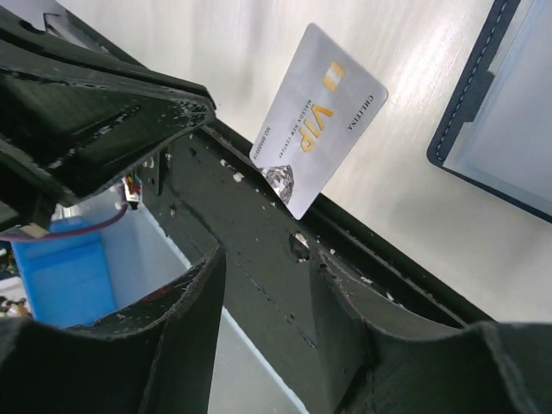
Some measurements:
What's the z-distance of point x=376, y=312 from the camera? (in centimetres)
8.0 cm
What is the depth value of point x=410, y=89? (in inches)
5.0 in
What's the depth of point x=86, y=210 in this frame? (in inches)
22.5 in
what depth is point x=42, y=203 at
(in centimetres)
15.1 cm
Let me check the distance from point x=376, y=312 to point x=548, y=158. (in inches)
2.6 in
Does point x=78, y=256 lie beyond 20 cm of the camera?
yes
